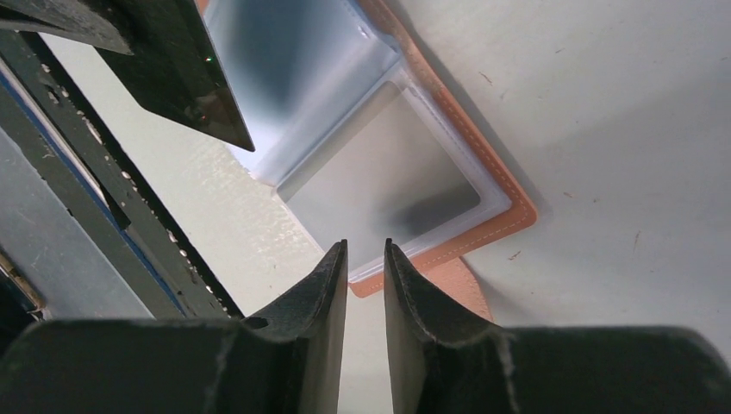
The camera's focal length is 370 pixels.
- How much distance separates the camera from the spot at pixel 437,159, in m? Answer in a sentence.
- The z-distance from the camera to the spot at pixel 437,159 is 0.133m.
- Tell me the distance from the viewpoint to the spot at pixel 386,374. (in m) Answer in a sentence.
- The spot at pixel 386,374 is at a depth of 0.231m.
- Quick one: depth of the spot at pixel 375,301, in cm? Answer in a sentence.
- Along the camera's viewing axis, the spot at pixel 375,301 is 20.2cm out.
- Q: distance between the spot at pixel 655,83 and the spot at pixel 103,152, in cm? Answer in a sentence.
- The actual distance between the spot at pixel 655,83 and the spot at pixel 103,152 is close to 30.7cm.
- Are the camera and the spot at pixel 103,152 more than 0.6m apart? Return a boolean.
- False
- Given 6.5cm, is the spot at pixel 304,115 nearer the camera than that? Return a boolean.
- False
